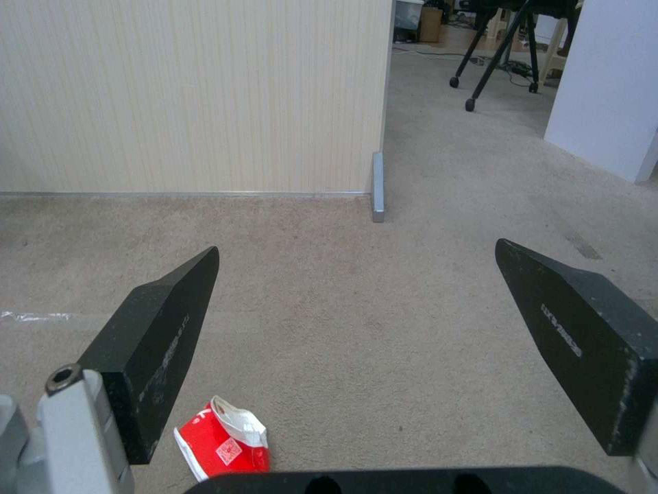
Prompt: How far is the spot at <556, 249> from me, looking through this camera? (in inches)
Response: 35.7

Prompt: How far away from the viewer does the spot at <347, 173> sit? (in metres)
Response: 1.075

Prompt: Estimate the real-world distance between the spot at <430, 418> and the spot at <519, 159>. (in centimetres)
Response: 112.6

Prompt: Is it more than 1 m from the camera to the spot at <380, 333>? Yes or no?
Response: no

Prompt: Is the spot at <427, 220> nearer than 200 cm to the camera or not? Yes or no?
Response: yes

